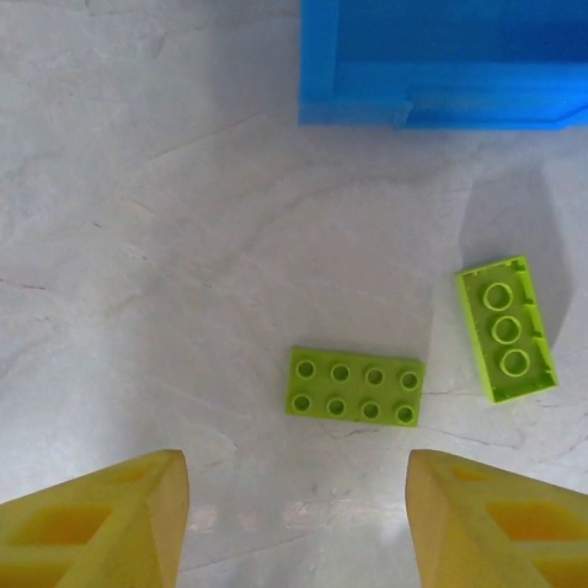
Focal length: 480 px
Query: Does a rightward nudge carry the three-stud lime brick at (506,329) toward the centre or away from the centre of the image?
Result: Away from the centre.
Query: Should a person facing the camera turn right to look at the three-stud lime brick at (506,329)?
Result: No.
